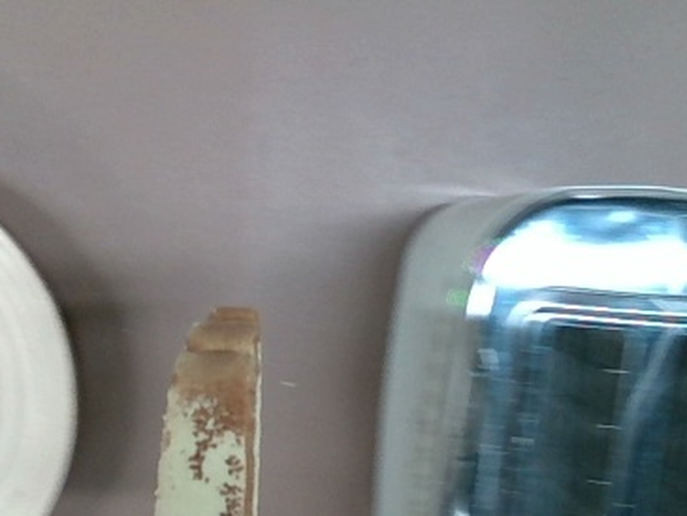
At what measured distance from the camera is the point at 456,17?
47.5 centimetres

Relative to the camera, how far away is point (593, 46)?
1.585 feet

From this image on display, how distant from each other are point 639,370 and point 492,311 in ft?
0.239

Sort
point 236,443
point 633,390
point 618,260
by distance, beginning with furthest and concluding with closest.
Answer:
point 633,390, point 618,260, point 236,443

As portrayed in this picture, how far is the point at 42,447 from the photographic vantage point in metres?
0.435

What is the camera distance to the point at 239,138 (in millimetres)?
466

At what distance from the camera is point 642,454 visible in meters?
0.358

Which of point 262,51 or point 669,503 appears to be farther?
point 262,51

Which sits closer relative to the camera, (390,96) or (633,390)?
(633,390)

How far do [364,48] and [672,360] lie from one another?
25.3 cm

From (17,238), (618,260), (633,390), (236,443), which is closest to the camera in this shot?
(236,443)

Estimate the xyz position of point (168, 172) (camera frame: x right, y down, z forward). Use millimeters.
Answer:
(-112, -54, 463)

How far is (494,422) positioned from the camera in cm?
30.0

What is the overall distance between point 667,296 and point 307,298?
8.91 inches

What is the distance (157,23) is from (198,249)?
14.2cm

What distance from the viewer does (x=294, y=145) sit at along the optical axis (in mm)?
469

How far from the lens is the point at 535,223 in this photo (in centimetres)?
30.4

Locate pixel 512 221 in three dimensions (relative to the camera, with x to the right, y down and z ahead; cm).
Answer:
(6.7, -1.4, 30.6)

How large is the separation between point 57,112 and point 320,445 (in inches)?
10.82

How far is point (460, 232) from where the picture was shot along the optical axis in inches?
14.32

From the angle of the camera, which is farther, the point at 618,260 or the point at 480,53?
the point at 480,53

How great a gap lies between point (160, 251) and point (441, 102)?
0.200m

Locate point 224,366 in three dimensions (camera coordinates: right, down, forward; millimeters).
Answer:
(-25, 23, 151)
